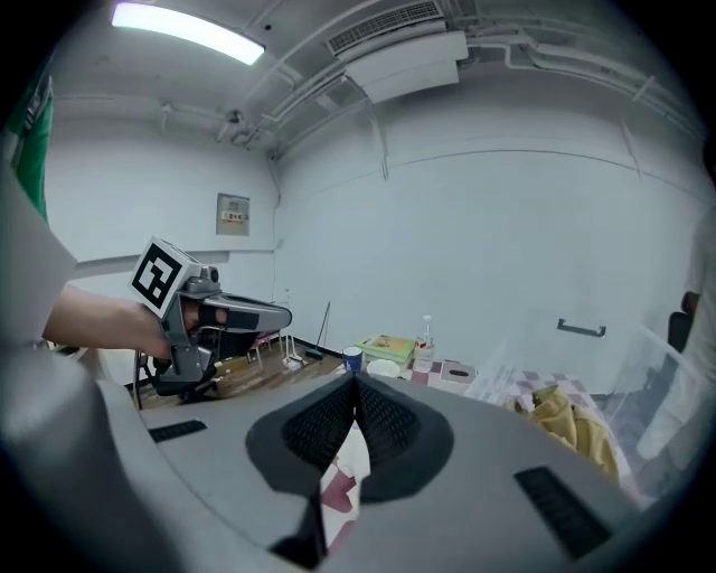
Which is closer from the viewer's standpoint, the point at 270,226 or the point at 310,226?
the point at 310,226

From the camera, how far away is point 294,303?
232.8 cm

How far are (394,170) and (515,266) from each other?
4.350 ft

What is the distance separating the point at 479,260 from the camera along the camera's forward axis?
1.138 m

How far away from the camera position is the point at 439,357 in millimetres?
1401

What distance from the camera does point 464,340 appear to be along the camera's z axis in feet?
4.148

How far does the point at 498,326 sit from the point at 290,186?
2942 millimetres

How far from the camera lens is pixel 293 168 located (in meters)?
2.058

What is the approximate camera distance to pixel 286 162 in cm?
211.4

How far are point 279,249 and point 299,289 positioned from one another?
29.19 inches

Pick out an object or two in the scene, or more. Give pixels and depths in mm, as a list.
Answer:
- wall notice (233, 209): 1808 mm

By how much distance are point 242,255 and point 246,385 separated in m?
1.623

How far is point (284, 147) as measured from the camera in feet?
6.309

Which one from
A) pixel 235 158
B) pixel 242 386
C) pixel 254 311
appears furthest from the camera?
pixel 235 158

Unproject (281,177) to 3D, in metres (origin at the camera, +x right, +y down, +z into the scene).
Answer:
(-1.190, -1.759, 2.217)

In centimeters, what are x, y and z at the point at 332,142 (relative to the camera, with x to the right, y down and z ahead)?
(-30.6, -180.3, 166.9)

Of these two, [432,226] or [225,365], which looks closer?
[432,226]

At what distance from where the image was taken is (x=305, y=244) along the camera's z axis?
2.079 metres
